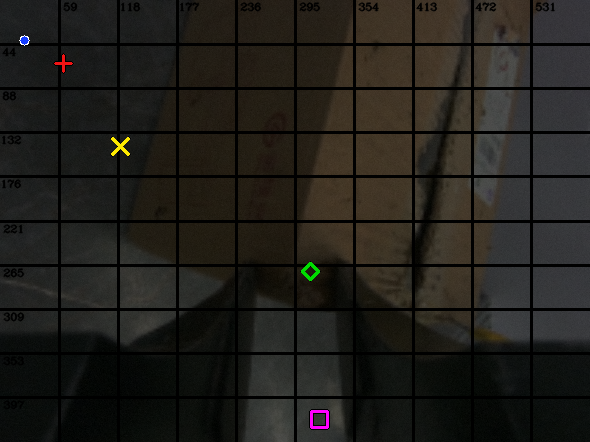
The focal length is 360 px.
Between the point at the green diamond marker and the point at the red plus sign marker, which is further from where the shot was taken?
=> The point at the red plus sign marker
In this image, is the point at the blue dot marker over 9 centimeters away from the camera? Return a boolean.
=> True
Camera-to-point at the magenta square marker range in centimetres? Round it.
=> 43 centimeters
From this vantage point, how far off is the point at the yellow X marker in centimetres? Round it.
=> 25 centimeters
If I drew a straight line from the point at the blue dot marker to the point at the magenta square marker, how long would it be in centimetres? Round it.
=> 45 centimeters
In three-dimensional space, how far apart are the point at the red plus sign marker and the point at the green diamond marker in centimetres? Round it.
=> 22 centimeters
